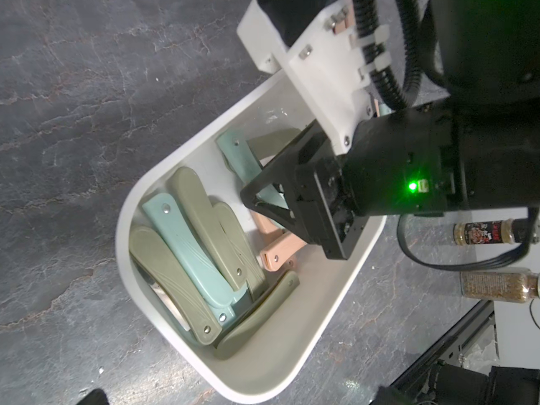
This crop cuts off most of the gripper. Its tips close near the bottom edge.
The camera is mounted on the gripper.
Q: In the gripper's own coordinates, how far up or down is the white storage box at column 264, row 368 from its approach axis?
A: 86 millimeters down.
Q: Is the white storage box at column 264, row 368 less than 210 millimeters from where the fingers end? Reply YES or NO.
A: YES.
